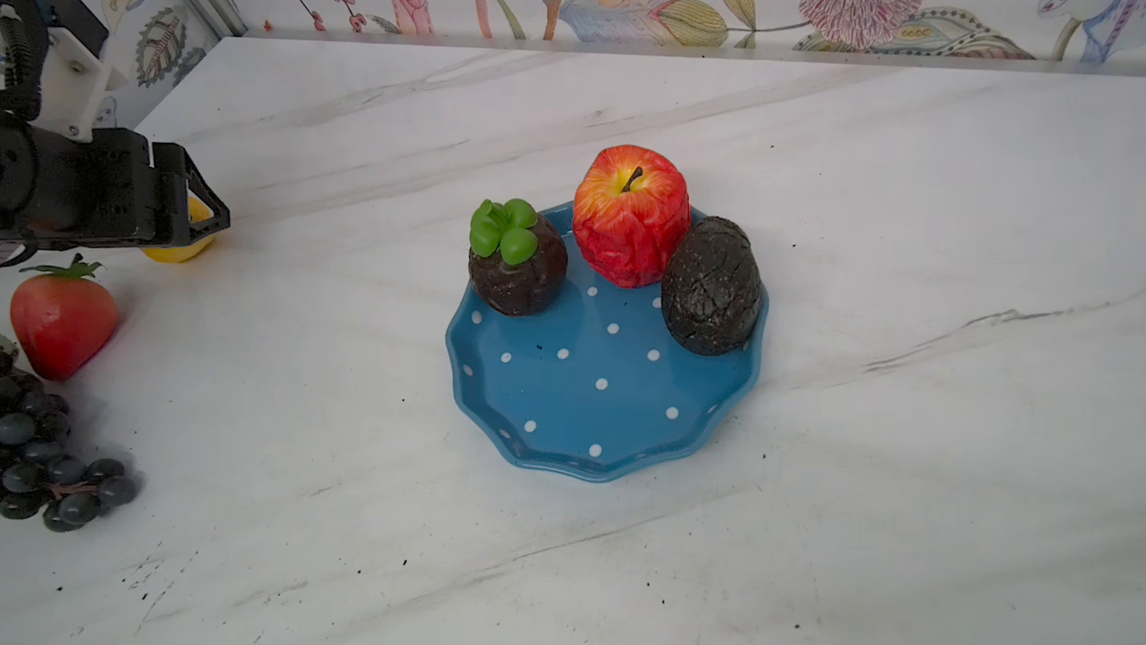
the green-topped fruit at (516, 262)_width:
6 centimetres.
